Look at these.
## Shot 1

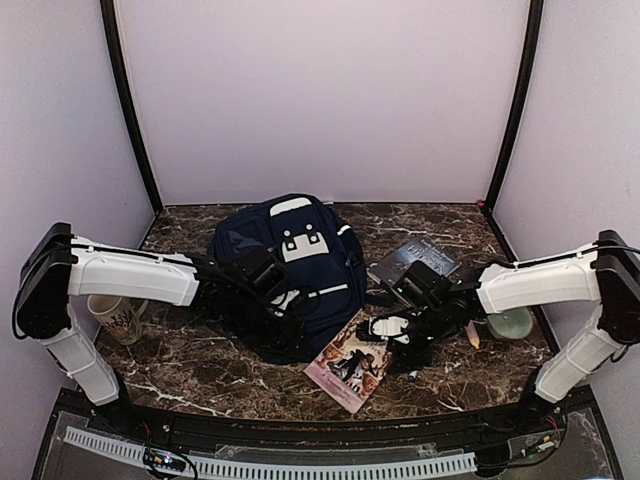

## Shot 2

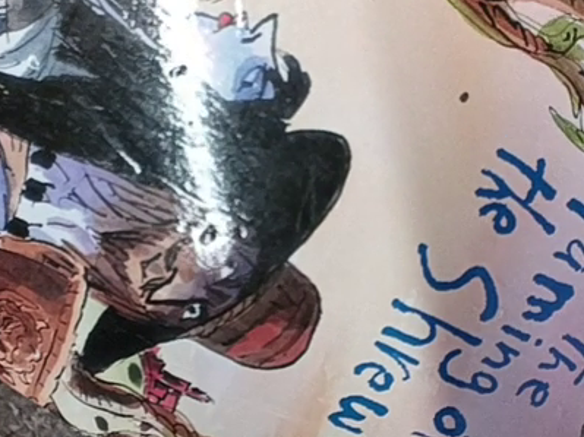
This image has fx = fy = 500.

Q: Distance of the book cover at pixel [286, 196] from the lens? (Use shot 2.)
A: 8.3 cm
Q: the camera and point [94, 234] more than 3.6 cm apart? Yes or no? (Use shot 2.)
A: yes
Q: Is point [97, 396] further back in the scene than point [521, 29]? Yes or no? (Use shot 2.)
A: yes
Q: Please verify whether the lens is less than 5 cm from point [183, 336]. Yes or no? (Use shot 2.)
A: no
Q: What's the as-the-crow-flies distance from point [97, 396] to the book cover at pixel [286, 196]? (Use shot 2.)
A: 5.8 cm
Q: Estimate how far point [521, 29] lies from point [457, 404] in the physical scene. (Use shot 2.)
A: 6.8 cm
